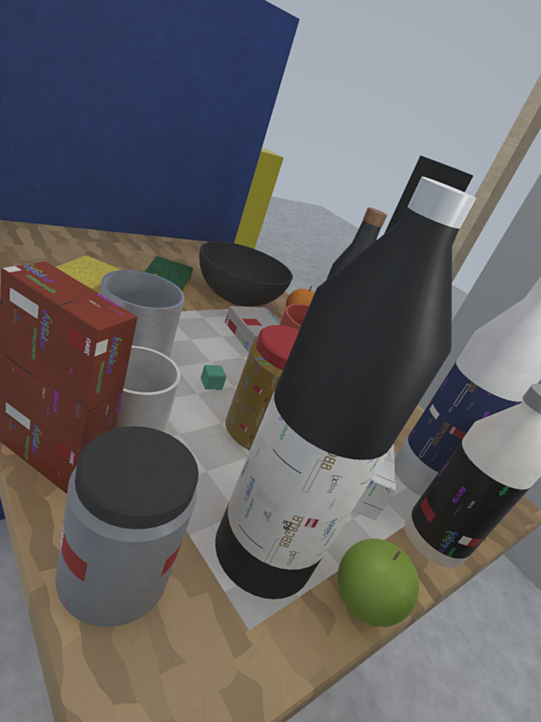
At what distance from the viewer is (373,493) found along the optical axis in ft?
1.45

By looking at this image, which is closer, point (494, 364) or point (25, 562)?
point (25, 562)

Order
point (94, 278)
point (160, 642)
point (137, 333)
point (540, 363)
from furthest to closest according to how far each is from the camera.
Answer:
point (94, 278), point (137, 333), point (540, 363), point (160, 642)

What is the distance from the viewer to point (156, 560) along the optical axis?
26.9 centimetres

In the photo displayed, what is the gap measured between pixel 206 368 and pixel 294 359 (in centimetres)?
28.5

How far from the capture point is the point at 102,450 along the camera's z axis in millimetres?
269

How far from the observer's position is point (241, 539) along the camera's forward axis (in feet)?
1.10

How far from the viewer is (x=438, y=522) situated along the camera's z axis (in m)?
0.42

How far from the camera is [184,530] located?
0.928 ft

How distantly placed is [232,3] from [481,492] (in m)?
0.85

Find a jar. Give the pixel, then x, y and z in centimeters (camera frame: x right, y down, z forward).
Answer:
(124, 524), at (-8.0, 8.9, 24.4)

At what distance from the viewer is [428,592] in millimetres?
405

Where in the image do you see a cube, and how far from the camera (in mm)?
(213, 377), 542 mm

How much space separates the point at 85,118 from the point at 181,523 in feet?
2.40

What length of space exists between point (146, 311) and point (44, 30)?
50.0 centimetres

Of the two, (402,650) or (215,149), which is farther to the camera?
(402,650)

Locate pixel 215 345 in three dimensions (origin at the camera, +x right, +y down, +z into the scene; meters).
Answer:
(-0.079, -0.023, 0.646)

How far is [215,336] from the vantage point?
0.67 metres

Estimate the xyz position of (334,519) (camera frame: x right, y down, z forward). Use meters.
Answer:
(0.044, 0.110, 0.310)
